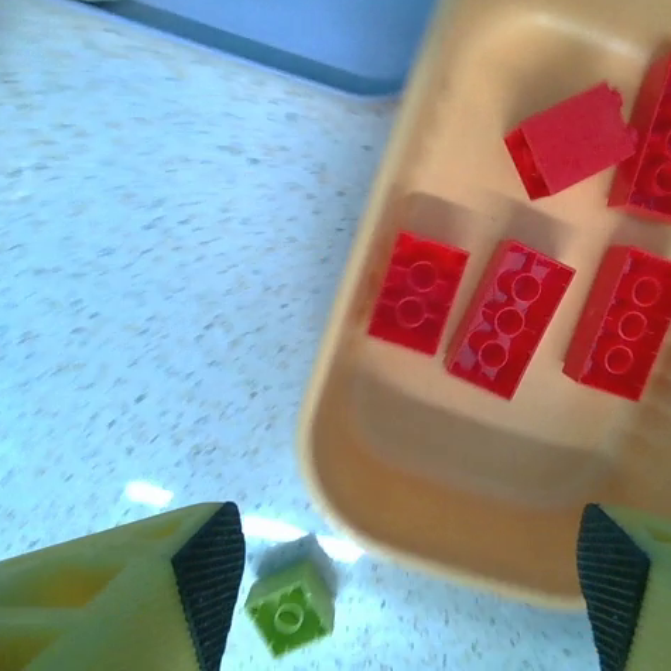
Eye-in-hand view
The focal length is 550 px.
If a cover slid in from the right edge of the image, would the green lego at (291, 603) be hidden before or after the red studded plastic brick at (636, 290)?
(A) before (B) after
(B) after
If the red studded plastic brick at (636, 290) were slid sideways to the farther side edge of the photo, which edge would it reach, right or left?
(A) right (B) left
(B) left
